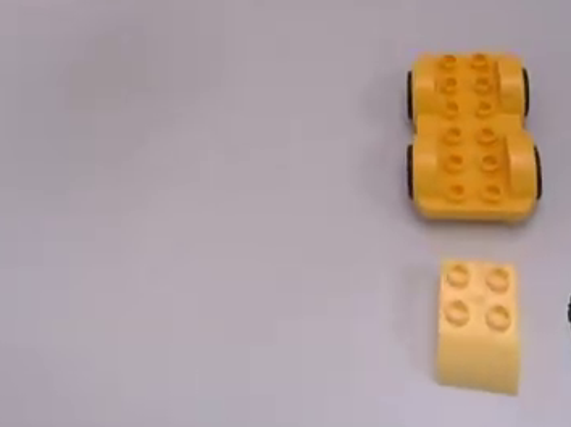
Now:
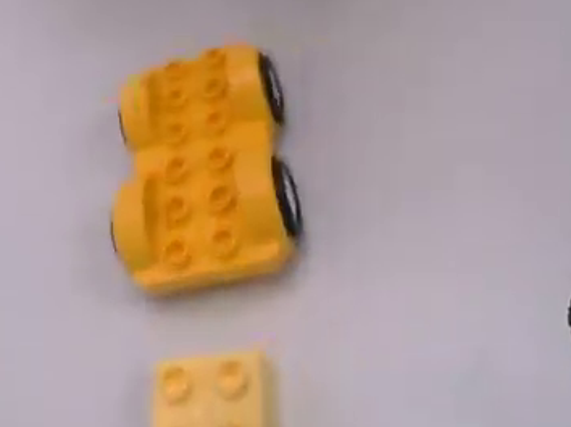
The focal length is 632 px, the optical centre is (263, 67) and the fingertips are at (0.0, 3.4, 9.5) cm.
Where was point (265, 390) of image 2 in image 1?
[516, 291]
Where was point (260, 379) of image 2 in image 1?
[515, 284]
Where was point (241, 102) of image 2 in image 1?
[507, 99]
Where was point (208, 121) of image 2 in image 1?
[480, 107]
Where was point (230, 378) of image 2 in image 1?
[498, 278]
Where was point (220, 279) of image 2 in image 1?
[481, 217]
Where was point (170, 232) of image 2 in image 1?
[450, 177]
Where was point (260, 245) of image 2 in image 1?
[518, 200]
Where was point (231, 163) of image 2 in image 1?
[502, 140]
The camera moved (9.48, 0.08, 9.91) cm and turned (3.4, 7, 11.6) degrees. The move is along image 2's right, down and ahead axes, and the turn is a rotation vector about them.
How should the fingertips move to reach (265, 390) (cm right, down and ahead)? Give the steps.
Same point in image 1: (516, 291)
Lens distortion: small
With the camera's turn undone = (516, 291) rotated by (-3.4, -7, -11.6) degrees = (477, 276)
Disparity in x = 477 - 265 = 212 px
Pixels from centre = 477 - 263 = 214 px
Depth = (focal length · move right - pixels from centre · move ahead) / disparity = (632 · 9.48 - 214 · 9.91) / 212 = (5991.36 - 2120.74) / 212 = 3870.62 / 212 = 18.3 cm
Right of the camera ≈ 0.0 cm
Down from the camera ≈ 9.5 cm
Offset = (right, down, depth) - fingertips = (0.0, 9.5, 18.3) - (0.0, 3.4, 9.5) = (0.0, 6.1, 8.8) cm
Between the fingers? no
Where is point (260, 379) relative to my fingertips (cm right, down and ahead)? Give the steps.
Same point in image 1: (515, 284)
Lens distortion: small
With the camera's turn undone = (515, 284) rotated by (-3.4, -7, -11.6) degrees = (474, 269)
Disparity in x = 474 - 260 = 214 px
Pixels from centre = 474 - 263 = 211 px
Depth = (focal length · move right - pixels from centre · move ahead) / disparity = (632 · 9.48 - 211 · 9.91) / 214 = (5991.36 - 2091.01) / 214 = 3900.35 / 214 = 18.2 cm
Right of the camera = (x - centre x) · depth / focal length = (260 - 263) · 18.2 / 632 = -0.1 cm
Down from the camera = (y - centre y) · depth / focal length = (379 - 67) · 18.2 / 632 = 9.0 cm
Offset = (right, down, depth) - fingertips = (-0.1, 9.0, 18.2) - (0.0, 3.4, 9.5) = (-0.1, 5.6, 8.7) cm
Between the fingers? no
